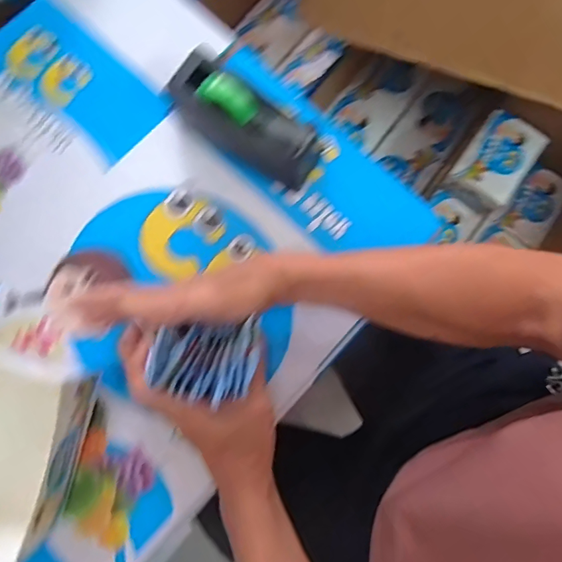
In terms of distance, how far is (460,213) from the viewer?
770 mm

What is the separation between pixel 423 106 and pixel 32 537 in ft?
2.417

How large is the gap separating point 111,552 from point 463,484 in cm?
31.5

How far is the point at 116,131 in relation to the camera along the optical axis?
1.542 feet

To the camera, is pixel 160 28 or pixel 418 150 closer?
pixel 160 28

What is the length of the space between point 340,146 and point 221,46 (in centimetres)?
18.1

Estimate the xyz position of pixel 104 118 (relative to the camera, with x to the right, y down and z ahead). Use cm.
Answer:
(-18.9, -17.6, 47.2)

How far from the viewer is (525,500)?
0.265m

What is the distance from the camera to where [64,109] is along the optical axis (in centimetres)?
47.6

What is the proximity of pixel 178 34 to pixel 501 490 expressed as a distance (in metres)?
0.532

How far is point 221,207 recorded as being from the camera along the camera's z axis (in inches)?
18.07

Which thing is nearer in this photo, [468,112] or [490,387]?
[490,387]

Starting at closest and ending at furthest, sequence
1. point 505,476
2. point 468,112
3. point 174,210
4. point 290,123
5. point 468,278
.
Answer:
1. point 505,476
2. point 468,278
3. point 290,123
4. point 174,210
5. point 468,112

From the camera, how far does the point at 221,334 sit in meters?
0.344

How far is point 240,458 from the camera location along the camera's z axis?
35.9 centimetres

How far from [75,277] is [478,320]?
37.7 centimetres

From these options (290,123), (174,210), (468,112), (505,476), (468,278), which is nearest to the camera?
(505,476)

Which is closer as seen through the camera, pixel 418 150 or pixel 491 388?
pixel 491 388

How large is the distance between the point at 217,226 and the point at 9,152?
23.4cm

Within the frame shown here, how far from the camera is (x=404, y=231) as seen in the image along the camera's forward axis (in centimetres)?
44.8

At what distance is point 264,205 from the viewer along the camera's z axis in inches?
17.99

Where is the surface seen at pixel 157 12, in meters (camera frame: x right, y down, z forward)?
(-0.141, -0.309, 0.492)

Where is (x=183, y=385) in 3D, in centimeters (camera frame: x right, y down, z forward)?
(-7.4, 7.9, 34.7)
